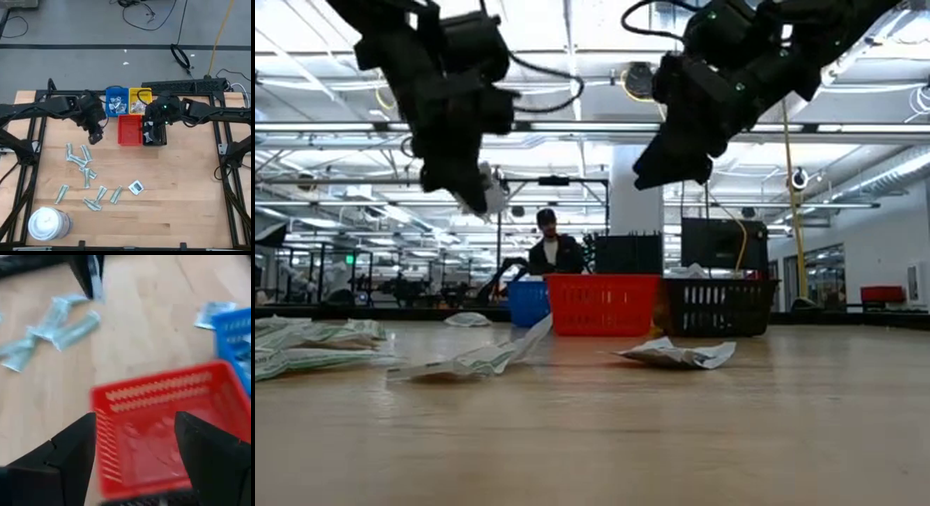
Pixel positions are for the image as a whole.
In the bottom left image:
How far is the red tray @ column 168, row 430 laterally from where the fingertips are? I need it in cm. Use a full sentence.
The horizontal offset in the image from the tool tip to the red tray @ column 168, row 430 is 5.4 cm right.
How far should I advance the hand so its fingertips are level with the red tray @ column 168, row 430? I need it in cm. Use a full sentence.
The gripper's remaining advance to be level with the red tray @ column 168, row 430 is 13.3 cm.
